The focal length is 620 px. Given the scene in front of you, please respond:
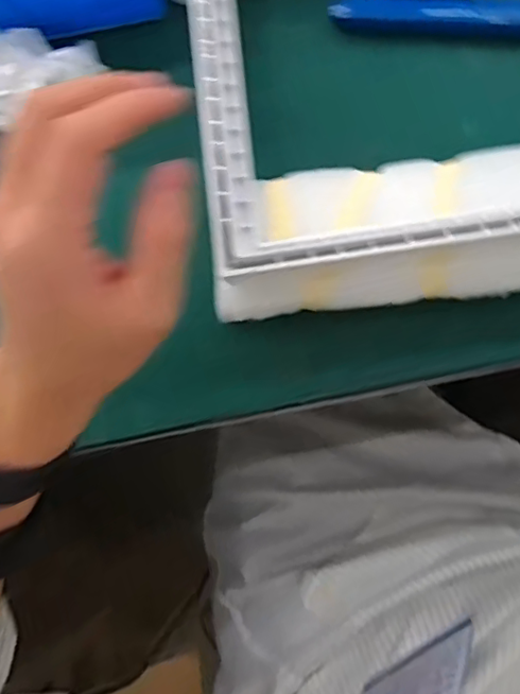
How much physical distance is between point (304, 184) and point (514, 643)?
32.8 centimetres

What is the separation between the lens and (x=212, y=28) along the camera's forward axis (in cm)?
34.3

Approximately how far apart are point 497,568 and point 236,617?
0.715 feet

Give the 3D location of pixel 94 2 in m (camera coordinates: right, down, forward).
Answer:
(-0.111, -0.230, 0.389)

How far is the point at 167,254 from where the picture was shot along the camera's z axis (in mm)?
248

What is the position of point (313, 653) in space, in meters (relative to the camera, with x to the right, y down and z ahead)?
(0.044, 0.207, 0.500)

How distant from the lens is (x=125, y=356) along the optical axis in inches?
10.38

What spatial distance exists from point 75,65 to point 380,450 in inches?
15.37

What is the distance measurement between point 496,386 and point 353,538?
17.3cm

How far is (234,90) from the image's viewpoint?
1.162ft

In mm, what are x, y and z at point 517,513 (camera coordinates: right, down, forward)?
(211, 128, 519)

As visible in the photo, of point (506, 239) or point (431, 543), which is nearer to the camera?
point (506, 239)

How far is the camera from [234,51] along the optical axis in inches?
13.98

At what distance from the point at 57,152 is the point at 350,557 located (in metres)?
0.41

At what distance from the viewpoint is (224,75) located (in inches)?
13.71

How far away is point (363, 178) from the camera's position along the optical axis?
0.35 meters

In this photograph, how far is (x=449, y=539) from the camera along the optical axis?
51.4 cm

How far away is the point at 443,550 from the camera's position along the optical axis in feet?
1.67

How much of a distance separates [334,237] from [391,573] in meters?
0.29
